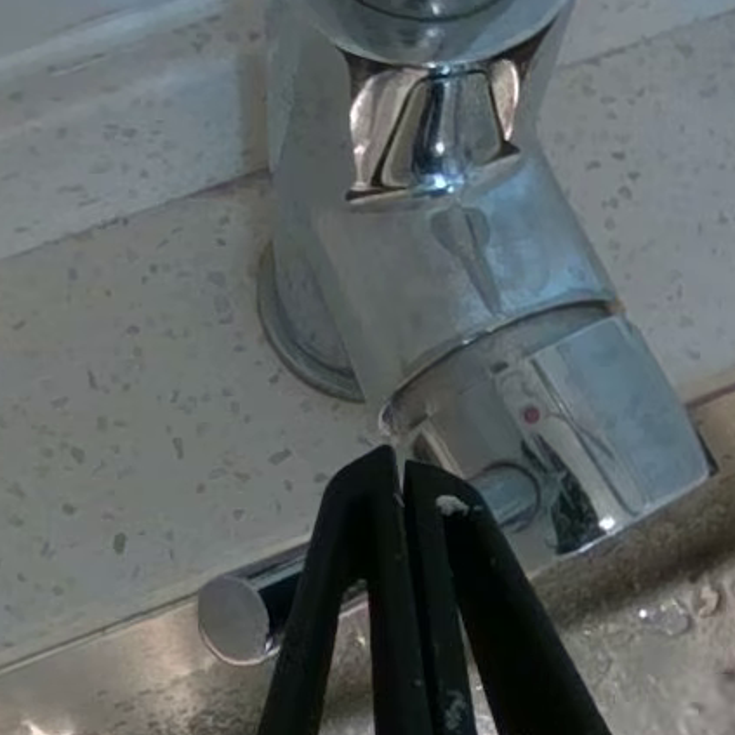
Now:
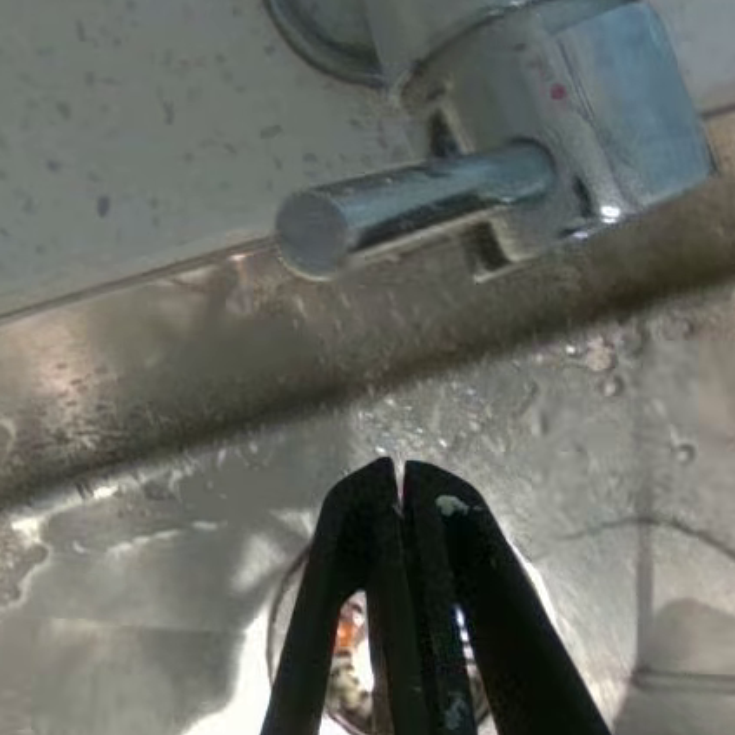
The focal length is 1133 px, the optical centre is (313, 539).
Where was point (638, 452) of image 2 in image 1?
[732, 716]
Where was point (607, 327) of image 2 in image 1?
[678, 588]
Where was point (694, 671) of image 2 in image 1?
out of view
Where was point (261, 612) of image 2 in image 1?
out of view
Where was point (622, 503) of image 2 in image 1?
out of view
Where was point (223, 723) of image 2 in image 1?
out of view
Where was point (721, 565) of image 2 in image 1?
out of view
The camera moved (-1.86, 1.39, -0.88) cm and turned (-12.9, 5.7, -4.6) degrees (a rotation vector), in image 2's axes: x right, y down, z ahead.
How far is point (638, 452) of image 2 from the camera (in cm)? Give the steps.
Match in image 1: (732, 716)
Lens distortion: small
With the camera's turn undone = (732, 716) rotated by (12.9, -5.7, 4.6) degrees = (599, 485)
Disparity in x = 599 - 638 = -39 px
Pixels from centre = 599 - 313 = 286 px
Depth = (focal length * move right - pixels from centre * move ahead) / disparity = (1133 * (-1.86) - 286 * (-0.88)) / (-39) = (-2107.38 - (-251.68)) / (-39) = -1855.7 / (-39) = 47.6 cm
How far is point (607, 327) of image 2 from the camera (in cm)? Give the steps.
Match in image 1: (678, 588)
Lens distortion: small
With the camera's turn undone = (678, 588) rotated by (12.9, -5.7, 4.6) degrees = (566, 357)
Disparity in x = 566 - 607 = -41 px
Pixels from centre = 566 - 313 = 253 px
Depth = (focal length * move right - pixels from centre * move ahead) / disparity = (1133 * (-1.86) - 253 * (-0.88)) / (-41) = (-2107.38 - (-222.64)) / (-41) = -1884.74 / (-41) = 46.0 cm
